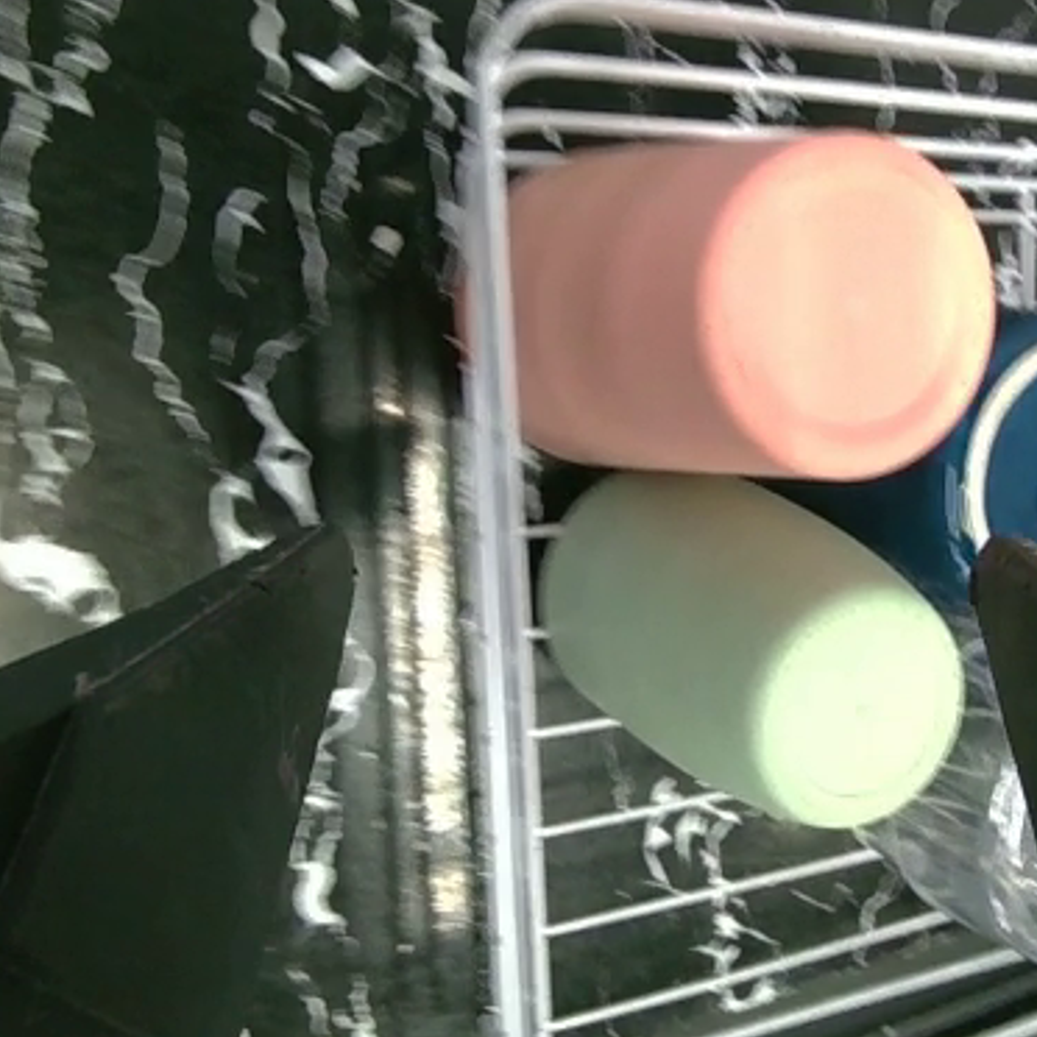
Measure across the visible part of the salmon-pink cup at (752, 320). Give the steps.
Real size ≈ 5.9 cm
Endpoints: (752, 140), (752, 475)
Size in the image = 475 − 140 = 335 px
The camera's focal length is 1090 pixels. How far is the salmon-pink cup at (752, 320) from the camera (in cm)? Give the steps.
Distance = focal length × real size ÷ size in the image = 1090 × 5.9 ÷ 335 = 19.2 cm
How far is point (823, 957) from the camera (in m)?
0.38
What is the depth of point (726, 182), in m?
0.18
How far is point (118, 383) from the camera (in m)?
0.28
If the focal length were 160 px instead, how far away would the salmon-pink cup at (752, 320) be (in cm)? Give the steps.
Distance = focal length × real size ÷ size in the image = 160 × 5.9 ÷ 335 = 2.8 cm
